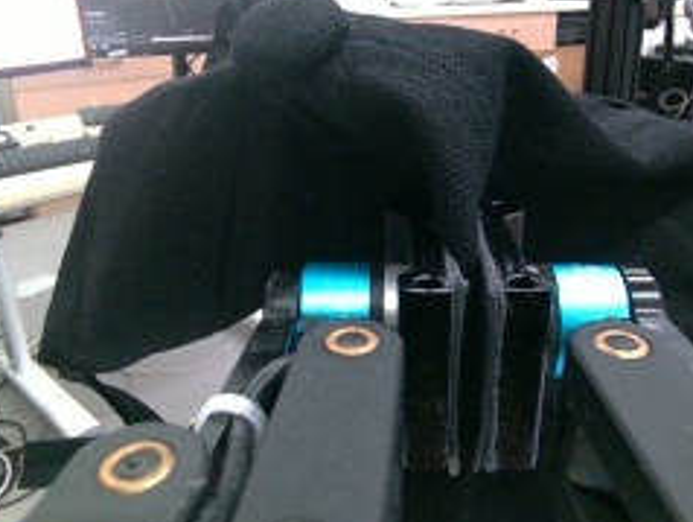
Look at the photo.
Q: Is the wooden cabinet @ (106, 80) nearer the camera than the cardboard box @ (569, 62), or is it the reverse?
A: The wooden cabinet sits closer.
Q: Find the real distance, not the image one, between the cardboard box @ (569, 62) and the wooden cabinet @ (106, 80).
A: Estimated: 196.8cm.
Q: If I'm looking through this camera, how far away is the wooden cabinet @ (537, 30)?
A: I'd estimate 335.9cm.
